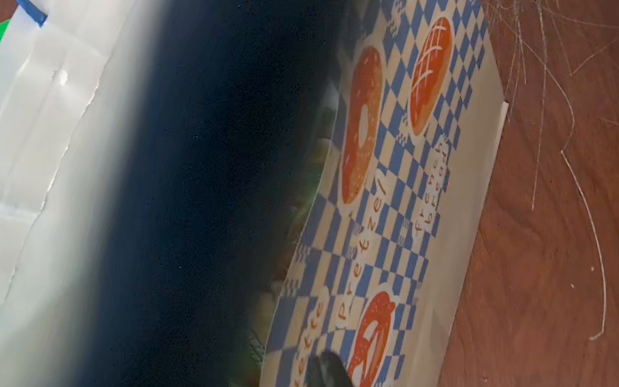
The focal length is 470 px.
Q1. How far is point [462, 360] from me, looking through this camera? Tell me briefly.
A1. The scene depth at point [462, 360] is 35.1 cm.

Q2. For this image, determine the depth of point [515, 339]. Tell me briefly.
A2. The camera sees point [515, 339] at a depth of 34.2 cm.

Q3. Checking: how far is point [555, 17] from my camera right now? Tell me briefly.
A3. Point [555, 17] is at a depth of 36.3 cm.

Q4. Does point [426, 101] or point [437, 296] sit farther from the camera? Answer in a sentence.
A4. In terms of distance to the camera, between point [426, 101] and point [437, 296] the larger belongs to point [437, 296].

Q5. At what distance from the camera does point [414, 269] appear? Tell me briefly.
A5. The range from the camera to point [414, 269] is 24.5 cm.

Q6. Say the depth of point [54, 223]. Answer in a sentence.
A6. In this image, the depth of point [54, 223] is roughly 21.8 cm.

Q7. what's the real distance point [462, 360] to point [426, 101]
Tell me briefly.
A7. The 3D distance between point [462, 360] and point [426, 101] comes to 20.8 cm.

